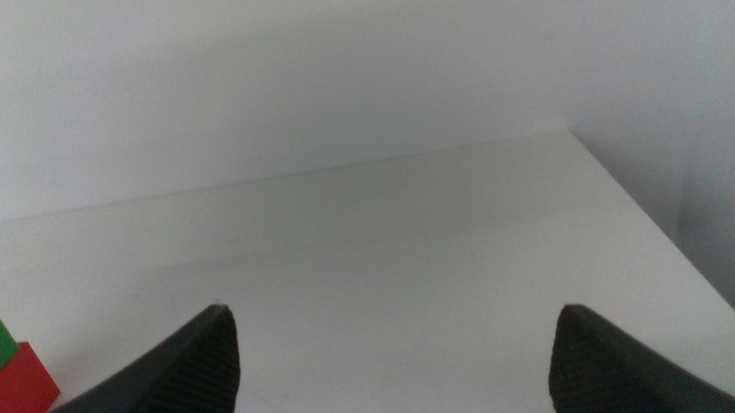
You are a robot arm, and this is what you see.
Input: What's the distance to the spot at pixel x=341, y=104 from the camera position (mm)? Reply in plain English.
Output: 622 mm or so.
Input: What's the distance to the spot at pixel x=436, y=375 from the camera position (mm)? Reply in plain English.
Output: 328 mm or so.
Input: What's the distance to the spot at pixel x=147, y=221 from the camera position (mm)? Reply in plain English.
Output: 637 mm or so.
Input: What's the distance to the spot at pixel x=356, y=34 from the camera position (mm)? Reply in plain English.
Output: 584 mm or so.
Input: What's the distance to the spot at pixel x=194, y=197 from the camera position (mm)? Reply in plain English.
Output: 664 mm or so.
